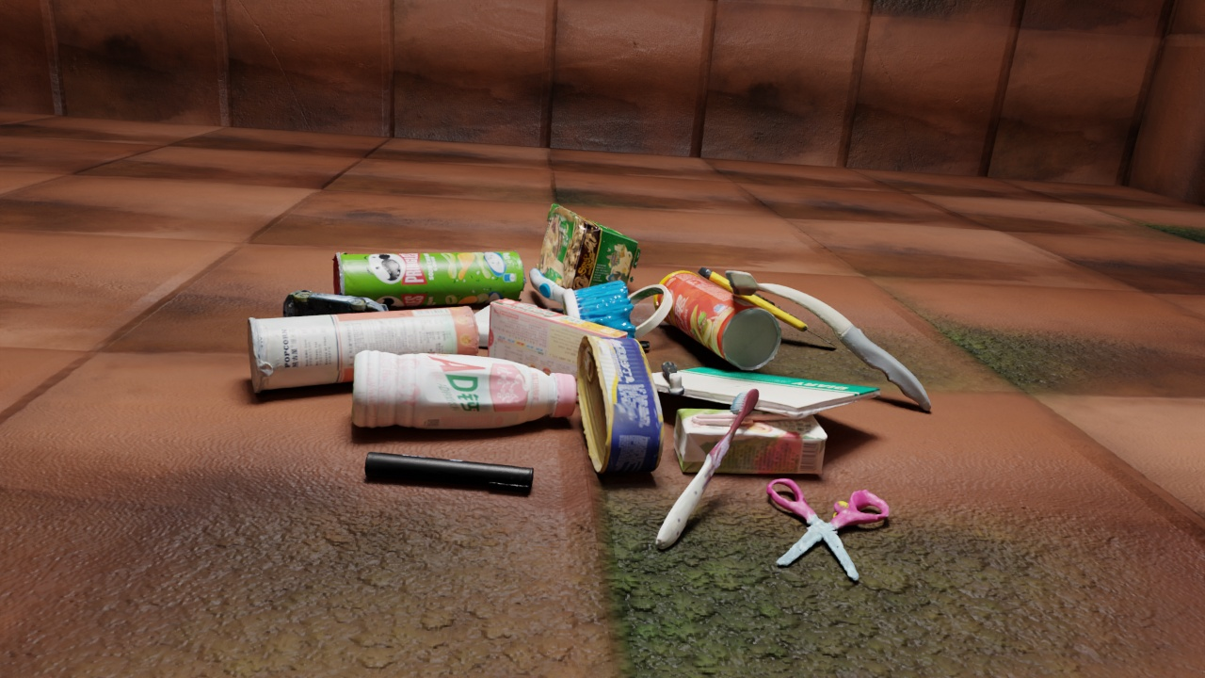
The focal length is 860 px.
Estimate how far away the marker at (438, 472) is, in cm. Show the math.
Opposite edges: (365, 465), (533, 481)
Actual size parallel to the image plane ≈ 13.3 cm
Apparent size = √((533 - 365)² + (481 - 465)²) = 169 px
Distance from the camera = focal length · actual size / apparent size = 860 · 13.3 / 169 = 67.7 cm
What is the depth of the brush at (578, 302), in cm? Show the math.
Opposite edges: (528, 274), (631, 310)
Actual size parallel to the image plane ≈ 13.4 cm
Apparent size = √((631 - 528)² + (310 - 274)²) = 109 px
Distance from the camera = focal length · actual size / apparent size = 860 · 13.4 / 109 = 105.7 cm
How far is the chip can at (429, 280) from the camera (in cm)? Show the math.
Opposite edges: (333, 281), (524, 278)
Actual size parallel to the image plane ≈ 24.4 cm
Apparent size = √((524 - 333)² + (281 - 278)²) = 191 px
Distance from the camera = focal length · actual size / apparent size = 860 · 24.4 / 191 = 109.9 cm
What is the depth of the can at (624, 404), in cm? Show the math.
Opposite edges: (613, 337), (626, 472)
Actual size parallel to the image plane ≈ 11.7 cm
Apparent size = √((626 - 613)² + (472 - 337)²) = 136 px
Distance from the camera = focal length · actual size / apparent size = 860 · 11.7 / 136 = 74.0 cm
